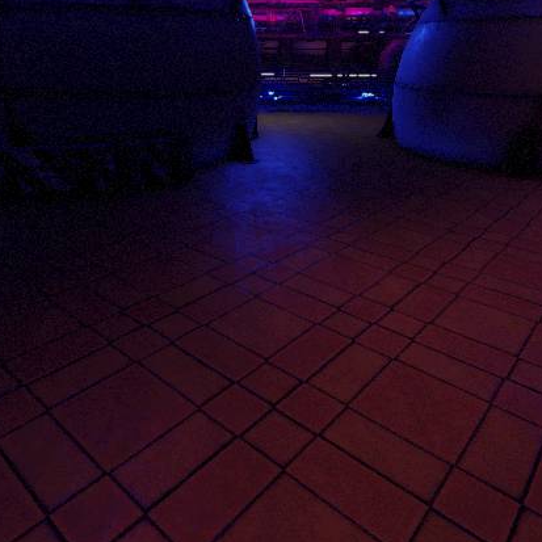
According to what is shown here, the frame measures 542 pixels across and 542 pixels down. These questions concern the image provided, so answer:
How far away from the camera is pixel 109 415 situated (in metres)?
3.23

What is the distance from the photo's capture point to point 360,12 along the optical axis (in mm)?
35642

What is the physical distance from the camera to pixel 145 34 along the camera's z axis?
8777 mm

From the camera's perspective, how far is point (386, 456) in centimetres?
309

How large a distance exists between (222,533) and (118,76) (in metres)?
8.89

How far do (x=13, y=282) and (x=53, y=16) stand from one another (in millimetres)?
6090

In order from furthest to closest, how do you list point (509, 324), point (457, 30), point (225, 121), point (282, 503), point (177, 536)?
point (457, 30)
point (225, 121)
point (509, 324)
point (282, 503)
point (177, 536)

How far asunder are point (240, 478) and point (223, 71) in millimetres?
9403

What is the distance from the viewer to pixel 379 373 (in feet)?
13.0

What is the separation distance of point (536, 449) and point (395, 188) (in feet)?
23.7

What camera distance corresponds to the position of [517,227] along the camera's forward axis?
306 inches

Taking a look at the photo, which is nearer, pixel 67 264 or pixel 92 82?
pixel 67 264

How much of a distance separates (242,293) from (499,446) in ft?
9.98

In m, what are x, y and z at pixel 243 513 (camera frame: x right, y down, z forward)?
(-0.18, 1.58, 2.57)

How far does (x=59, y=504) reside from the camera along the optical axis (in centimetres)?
250

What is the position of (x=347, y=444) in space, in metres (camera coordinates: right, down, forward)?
(0.57, 1.34, 3.16)

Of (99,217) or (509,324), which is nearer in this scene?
(509,324)

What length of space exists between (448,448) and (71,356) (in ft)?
11.1

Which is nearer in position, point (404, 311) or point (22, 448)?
point (22, 448)

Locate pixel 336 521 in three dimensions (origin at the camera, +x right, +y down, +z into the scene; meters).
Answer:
(0.42, 1.61, 2.58)

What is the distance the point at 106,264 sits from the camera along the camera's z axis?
18.6ft

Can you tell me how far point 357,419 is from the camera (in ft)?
11.2

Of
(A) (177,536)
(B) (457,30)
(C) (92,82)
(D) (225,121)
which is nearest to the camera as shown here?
(A) (177,536)
